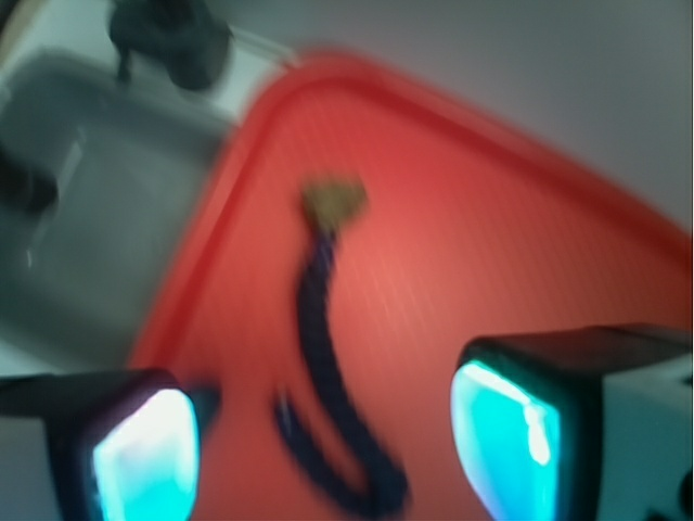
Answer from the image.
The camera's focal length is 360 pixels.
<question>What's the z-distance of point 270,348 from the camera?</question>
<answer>7.8 in</answer>
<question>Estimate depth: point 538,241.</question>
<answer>8.3 in</answer>
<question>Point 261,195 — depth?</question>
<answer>8.1 in</answer>
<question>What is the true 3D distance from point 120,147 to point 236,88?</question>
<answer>3.3 in</answer>
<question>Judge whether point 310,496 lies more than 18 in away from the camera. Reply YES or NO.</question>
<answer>NO</answer>
